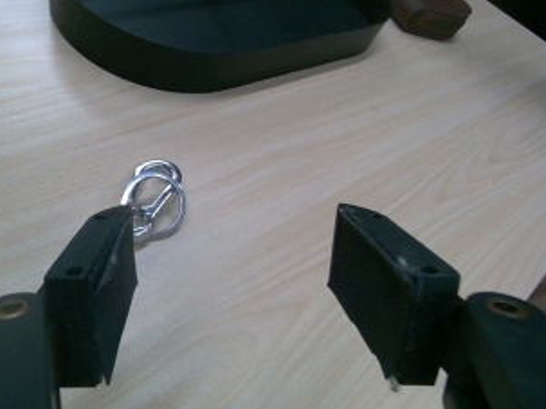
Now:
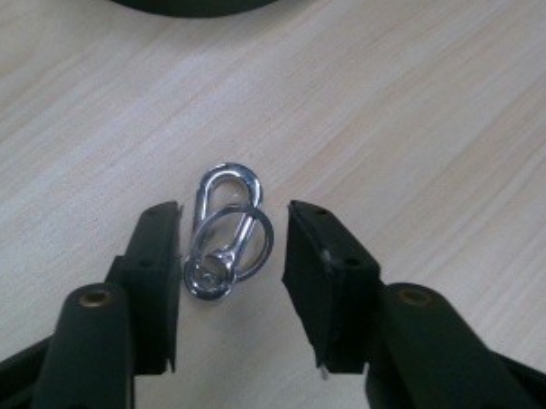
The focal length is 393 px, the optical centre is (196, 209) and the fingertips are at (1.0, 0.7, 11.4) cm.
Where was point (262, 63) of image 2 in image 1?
[194, 120]
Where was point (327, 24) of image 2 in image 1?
[240, 111]
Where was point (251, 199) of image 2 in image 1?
[174, 180]
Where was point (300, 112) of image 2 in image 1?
[216, 150]
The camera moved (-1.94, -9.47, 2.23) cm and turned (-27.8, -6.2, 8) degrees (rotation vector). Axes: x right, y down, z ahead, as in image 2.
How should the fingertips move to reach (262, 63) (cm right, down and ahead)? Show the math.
Same point in image 1: (194, 120)
Lens distortion: small
Corrected for the turn = (194, 120) rotated by (27.8, 6.2, -8) degrees = (211, -130)
Parallax in y = -130 - 63 = -193 px
Pixels from centre = -130 - 209 = -339 px
Depth = (focal length × move down - pixels from centre × move ahead) / parallax = (393 × (-9.47) - (-339) × 2.23) / (-193) = (-3721.71 - (-755.97)) / (-193) = -2965.74 / (-193) = 15.4 cm
Right of the camera = (x - centre x) × depth / focal length = (262 - 196) × 15.4 / 393 = 2.6 cm
Down from the camera = (y - centre y) × depth / focal length = (63 - 209) × 15.4 / 393 = -5.7 cm
From the fingertips = (right, down, depth) - fingertips = (2.6, -5.7, 15.4) - (1.0, 0.7, 11.4) = (1.6, -6.4, 4.0) cm
Between the fingers? no
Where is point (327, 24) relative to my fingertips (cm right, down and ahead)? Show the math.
Same point in image 1: (240, 111)
Lens distortion: small
Corrected for the turn = (240, 111) rotated by (27.8, 6.2, -8) degrees = (270, -159)
Parallax in y = -159 - 24 = -183 px
Pixels from centre = -159 - 209 = -368 px
Depth = (focal length × move down - pixels from centre × move ahead) / parallax = (393 × (-9.47) - (-368) × 2.23) / (-183) = (-3721.71 - (-820.64)) / (-183) = -2901.07 / (-183) = 15.9 cm
Right of the camera = (x - centre x) × depth / focal length = (327 - 196) × 15.9 / 393 = 5.3 cm
Down from the camera = (y - centre y) × depth / focal length = (24 - 209) × 15.9 / 393 = -7.5 cm
From the fingertips = (right, down, depth) - fingertips = (5.3, -7.5, 15.9) - (1.0, 0.7, 11.4) = (4.3, -8.2, 4.5) cm
Between the fingers? no
